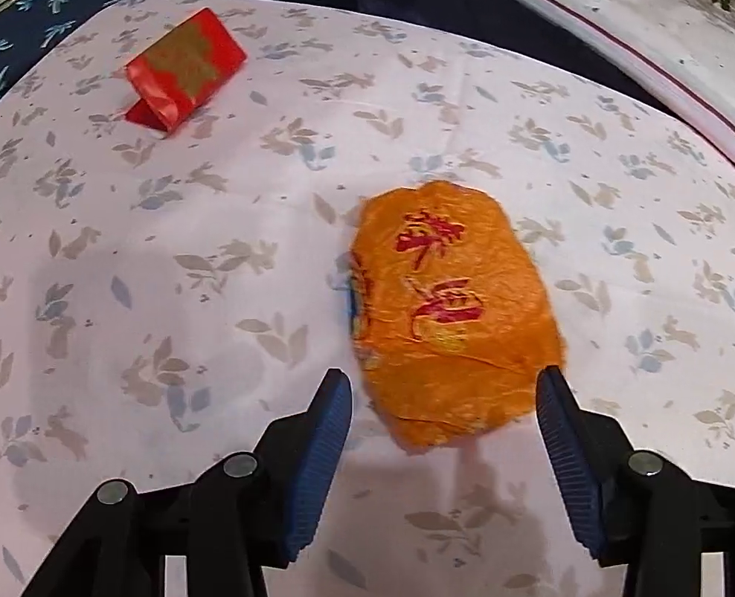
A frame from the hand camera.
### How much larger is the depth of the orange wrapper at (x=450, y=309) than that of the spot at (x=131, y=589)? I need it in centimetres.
14.1 centimeters

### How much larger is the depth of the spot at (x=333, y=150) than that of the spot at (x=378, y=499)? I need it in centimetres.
8.7 centimeters

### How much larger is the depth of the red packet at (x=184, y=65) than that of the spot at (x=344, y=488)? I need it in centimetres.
8.0 centimeters

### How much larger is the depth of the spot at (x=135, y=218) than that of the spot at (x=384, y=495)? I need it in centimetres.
5.4 centimeters

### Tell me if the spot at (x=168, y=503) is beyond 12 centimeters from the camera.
no

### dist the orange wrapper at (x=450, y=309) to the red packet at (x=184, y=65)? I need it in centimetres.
23.2 centimeters

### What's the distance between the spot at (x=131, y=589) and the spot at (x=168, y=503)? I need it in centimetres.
2.6 centimeters

